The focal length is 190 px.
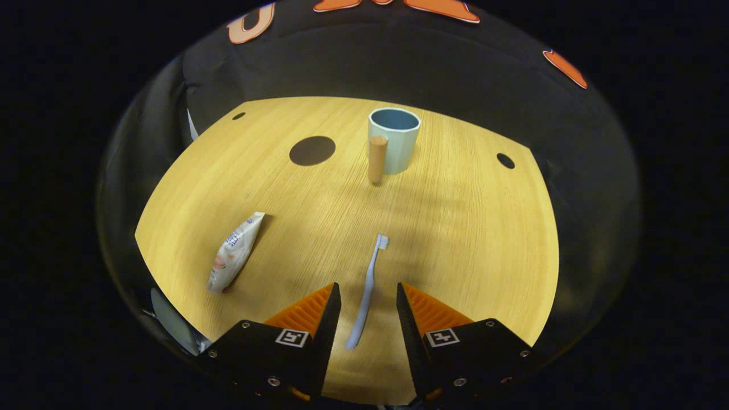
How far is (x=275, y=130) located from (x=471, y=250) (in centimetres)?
45.7

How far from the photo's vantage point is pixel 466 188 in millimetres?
275

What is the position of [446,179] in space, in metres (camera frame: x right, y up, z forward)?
(0.136, 0.057, 0.282)

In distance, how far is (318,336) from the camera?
0.243 feet

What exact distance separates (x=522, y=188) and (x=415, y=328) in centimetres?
39.3

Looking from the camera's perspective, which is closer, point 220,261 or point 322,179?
point 220,261

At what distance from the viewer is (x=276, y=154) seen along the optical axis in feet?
0.98

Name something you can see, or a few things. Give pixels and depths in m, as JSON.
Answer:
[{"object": "toothbrush", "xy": [367, 290], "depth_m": 0.196}]

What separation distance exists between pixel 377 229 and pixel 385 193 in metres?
0.06

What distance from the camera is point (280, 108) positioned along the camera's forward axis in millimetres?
393

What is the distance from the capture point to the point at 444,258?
0.710 ft

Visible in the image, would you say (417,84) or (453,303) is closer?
(453,303)

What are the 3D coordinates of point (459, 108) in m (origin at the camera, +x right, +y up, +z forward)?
(0.243, 0.299, 0.361)

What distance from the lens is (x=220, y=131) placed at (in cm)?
36.5

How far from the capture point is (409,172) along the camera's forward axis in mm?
286

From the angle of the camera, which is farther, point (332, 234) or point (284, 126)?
point (284, 126)

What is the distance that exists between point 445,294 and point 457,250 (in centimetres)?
6.9

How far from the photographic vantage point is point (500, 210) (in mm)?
255
